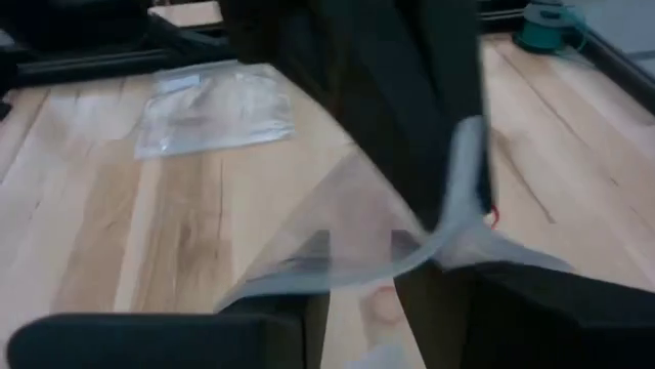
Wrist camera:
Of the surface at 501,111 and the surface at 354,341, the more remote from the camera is the surface at 501,111.
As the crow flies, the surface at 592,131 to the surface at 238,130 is 0.370 m.
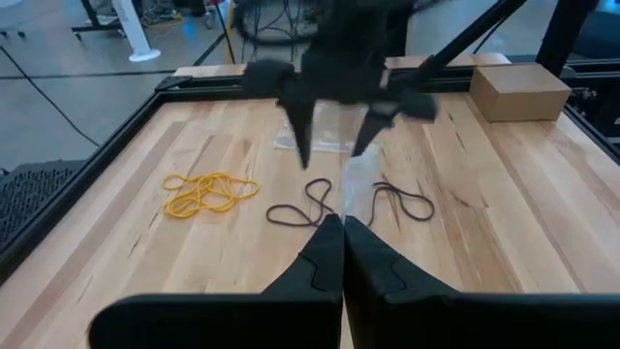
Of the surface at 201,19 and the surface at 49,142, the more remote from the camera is the surface at 201,19.
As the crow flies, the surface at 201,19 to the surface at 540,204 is 4.401 m.
